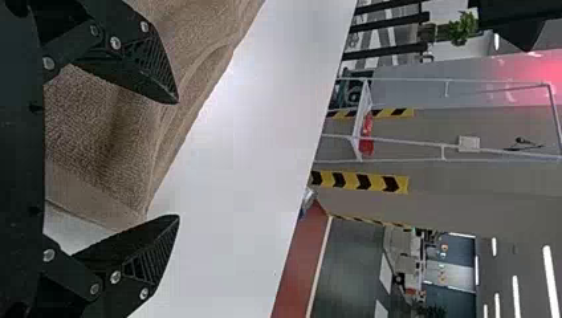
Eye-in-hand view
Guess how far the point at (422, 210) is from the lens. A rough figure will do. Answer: The camera is 220 centimeters from the point at (422, 210).
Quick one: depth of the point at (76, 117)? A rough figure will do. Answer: Its depth is about 17 centimeters.
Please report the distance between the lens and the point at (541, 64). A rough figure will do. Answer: 210 centimeters from the camera.
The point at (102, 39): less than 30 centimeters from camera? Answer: Yes.
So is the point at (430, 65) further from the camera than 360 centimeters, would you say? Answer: No.
